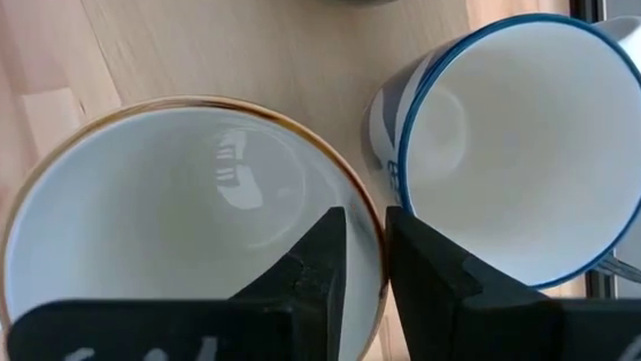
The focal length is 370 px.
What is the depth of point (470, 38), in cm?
10.5
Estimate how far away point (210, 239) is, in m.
0.149
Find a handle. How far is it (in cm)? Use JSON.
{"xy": [628, 29], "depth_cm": 12.6}
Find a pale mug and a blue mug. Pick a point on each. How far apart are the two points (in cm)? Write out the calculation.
Pale mug: at (177, 196), depth ≈ 14.1 cm
Blue mug: at (562, 173), depth ≈ 12.2 cm
Difference across the image ≈ 13.6 cm
Depth difference = 14.1 - 12.2 = 1.9 cm
Straight-line distance = sqrt(difference across the image^2 + depth difference^2) = sqrt(13.6^2 + 1.9^2) = 13.7 cm
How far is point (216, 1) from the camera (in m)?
0.192
